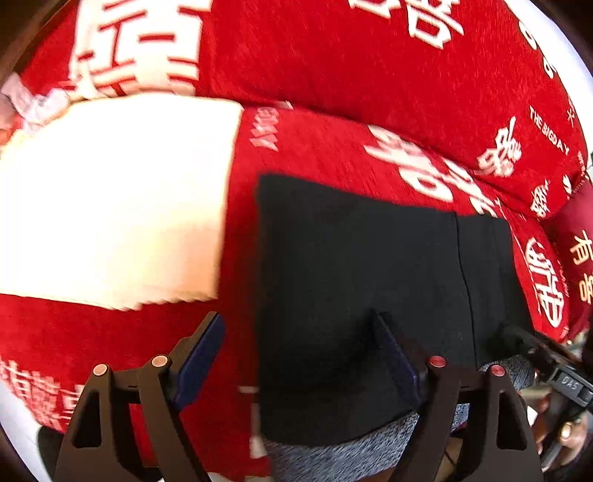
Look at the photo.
1. Camera-to-white cloth at (111,200) range?
In this image, the depth of the white cloth at (111,200) is roughly 7.1 inches.
2. Please compare the surface at (307,345) and the surface at (269,143) and say which is nearer to the camera.
Checking the surface at (307,345) against the surface at (269,143), the one with less depth is the surface at (307,345).
